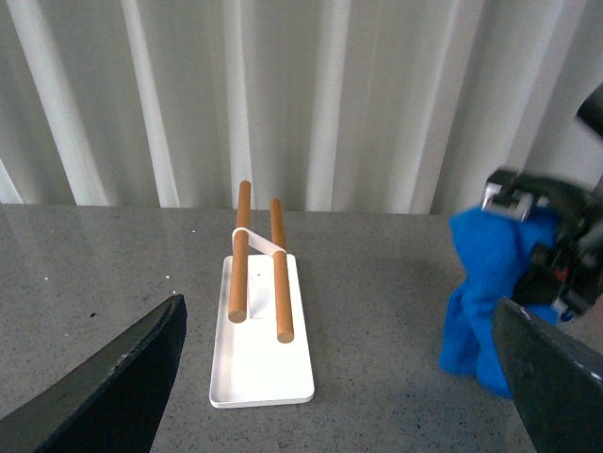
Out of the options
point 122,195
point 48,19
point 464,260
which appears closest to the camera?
point 464,260

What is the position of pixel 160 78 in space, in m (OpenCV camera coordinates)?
(-0.217, -0.236, 0.576)

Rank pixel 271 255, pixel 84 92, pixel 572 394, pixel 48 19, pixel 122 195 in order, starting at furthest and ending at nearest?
pixel 122 195, pixel 84 92, pixel 48 19, pixel 271 255, pixel 572 394

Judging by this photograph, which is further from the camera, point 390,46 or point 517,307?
point 390,46

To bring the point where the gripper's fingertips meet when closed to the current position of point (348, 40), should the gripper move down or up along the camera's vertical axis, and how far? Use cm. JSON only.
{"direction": "up", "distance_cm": 30.8}

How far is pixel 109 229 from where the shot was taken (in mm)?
652

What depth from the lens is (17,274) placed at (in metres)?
0.544

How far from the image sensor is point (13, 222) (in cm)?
66.3

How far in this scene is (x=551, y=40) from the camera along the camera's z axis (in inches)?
22.04

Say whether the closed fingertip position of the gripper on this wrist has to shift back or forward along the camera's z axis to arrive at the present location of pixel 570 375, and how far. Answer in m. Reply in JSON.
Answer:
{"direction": "back", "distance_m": 0.027}

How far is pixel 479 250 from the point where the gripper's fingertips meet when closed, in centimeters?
24.4

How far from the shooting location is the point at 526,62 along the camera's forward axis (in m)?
0.588

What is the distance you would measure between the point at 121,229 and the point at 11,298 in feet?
0.637

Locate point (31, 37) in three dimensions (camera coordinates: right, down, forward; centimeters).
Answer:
(-39.7, -28.6, 54.8)

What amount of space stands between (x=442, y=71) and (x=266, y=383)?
1.711ft

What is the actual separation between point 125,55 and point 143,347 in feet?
2.125

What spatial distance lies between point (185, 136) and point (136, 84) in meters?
0.109

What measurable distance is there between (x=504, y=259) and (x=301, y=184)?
1.571 ft

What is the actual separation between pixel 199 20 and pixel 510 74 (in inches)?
19.79

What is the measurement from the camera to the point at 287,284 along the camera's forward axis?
14.53 inches

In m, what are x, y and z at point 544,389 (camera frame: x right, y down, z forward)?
(0.053, 0.034, 0.082)

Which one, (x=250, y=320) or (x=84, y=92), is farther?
(x=84, y=92)

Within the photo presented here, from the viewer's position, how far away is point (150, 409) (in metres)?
0.082

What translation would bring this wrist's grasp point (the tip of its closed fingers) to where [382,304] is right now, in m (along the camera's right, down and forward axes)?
(0.104, 0.078, 0.420)

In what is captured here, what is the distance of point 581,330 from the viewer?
0.495 m

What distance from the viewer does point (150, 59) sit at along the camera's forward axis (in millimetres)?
553

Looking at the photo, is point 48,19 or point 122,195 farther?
point 122,195
